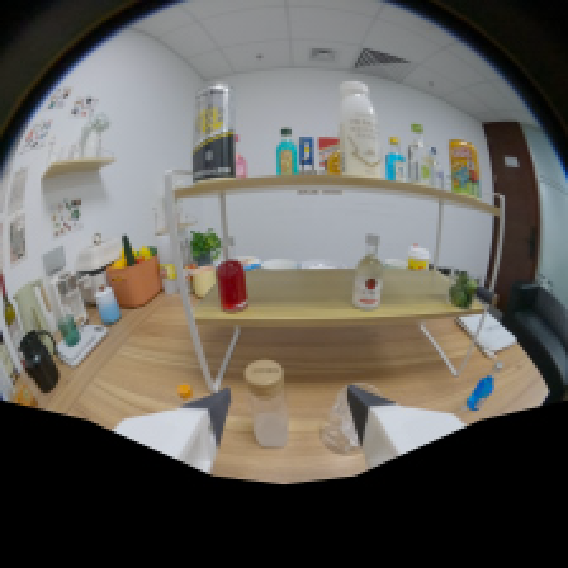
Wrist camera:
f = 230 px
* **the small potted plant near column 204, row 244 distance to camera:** 56 in.
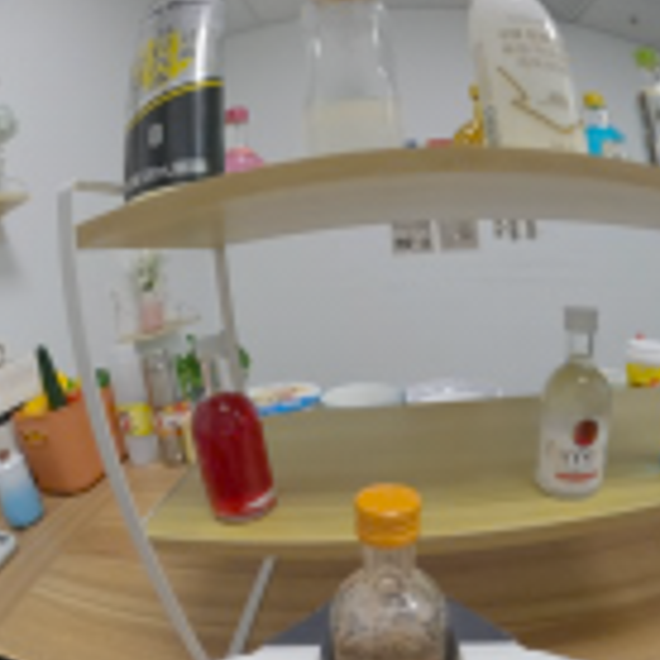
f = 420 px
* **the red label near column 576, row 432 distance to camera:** 7 in.
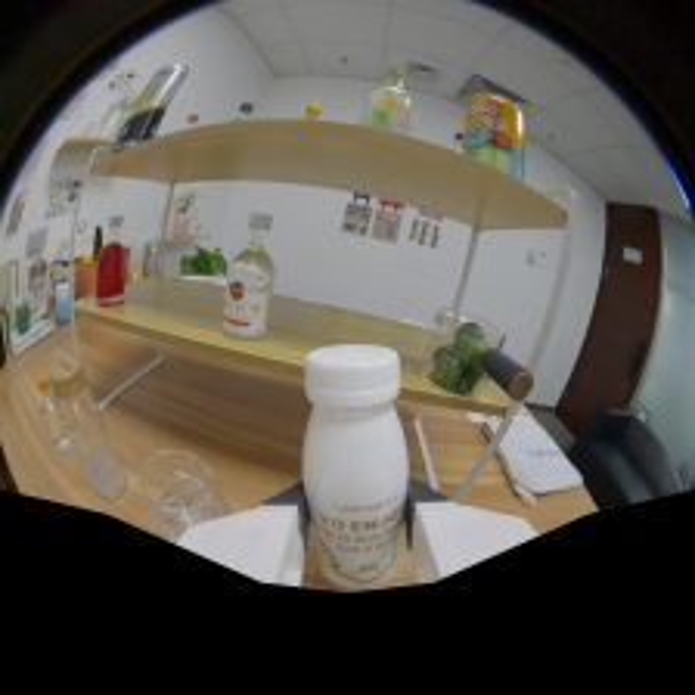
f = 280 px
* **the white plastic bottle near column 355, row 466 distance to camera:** 4 in.
